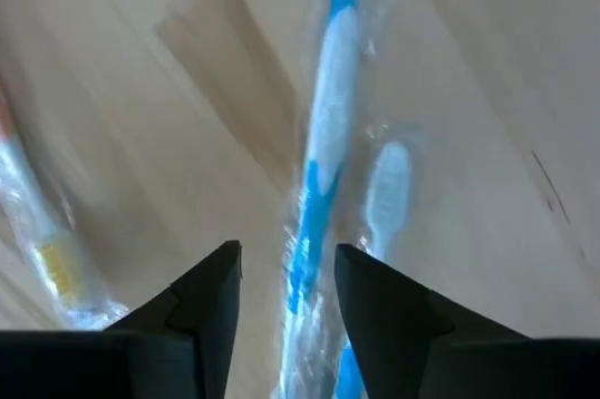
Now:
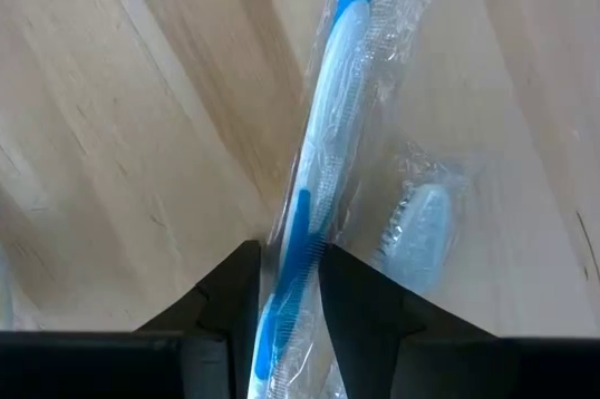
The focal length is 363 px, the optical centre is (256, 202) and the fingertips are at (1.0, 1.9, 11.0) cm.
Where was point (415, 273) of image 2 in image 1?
[387, 211]
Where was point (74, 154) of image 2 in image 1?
[119, 157]
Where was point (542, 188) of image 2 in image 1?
[495, 137]
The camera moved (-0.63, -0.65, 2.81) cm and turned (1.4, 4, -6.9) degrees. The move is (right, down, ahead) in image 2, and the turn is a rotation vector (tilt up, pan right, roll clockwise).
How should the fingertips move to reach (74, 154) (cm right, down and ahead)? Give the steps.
In image 1: (119, 157)
Lens distortion: small
With the camera's turn undone = (119, 157) rotated by (-1.4, -4, 6.9) degrees = (96, 147)
Shift in x = 96 − 74 = 22 px
Pixels from centre = 96 − 256 = -160 px
Depth = (focal length × move right − pixels from centre × move ahead) / shift = (363 × (-0.63) − (-160) × 2.81) / 22 = (-228.69 − (-449.6)) / 22 = 220.91 / 22 = 10.0 cm
Right of the camera = (x − centre x) × depth / focal length = (74 − 256) × 10.0 / 363 = -5.0 cm
Down from the camera = (y − centre y) × depth / focal length = (154 − 202) × 10.0 / 363 = -1.3 cm
From the fingertips = (right, down, depth) − fingertips = (-5.0, -1.3, 10.0) − (1.0, 1.9, 11.0) = (-6.0, -3.2, -1.0) cm
If I closed now, would that point be between the fingertips? no
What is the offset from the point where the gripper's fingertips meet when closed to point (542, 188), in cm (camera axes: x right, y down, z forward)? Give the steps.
In image 1: (495, 137)
Lens distortion: small
With the camera's turn undone = (495, 137) rotated by (-1.4, -4, 6.9) degrees = (465, 175)
Shift in x = 465 − 542 = -77 px
Pixels from centre = 465 − 256 = 209 px
Depth = (focal length × move right − pixels from centre × move ahead) / shift = (363 × (-0.63) − 209 × 2.81) / (-77) = (-228.69 − 587.29) / (-77) = -815.98 / (-77) = 10.6 cm
Right of the camera = (x − centre x) × depth / focal length = (542 − 256) × 10.6 / 363 = 8.4 cm
Down from the camera = (y − centre y) × depth / focal length = (188 − 202) × 10.6 / 363 = -0.4 cm
From the fingertips = (right, down, depth) − fingertips = (8.4, -0.4, 10.6) − (1.0, 1.9, 11.0) = (7.4, -2.3, -0.4) cm
If I closed now, would that point be between the fingertips? no
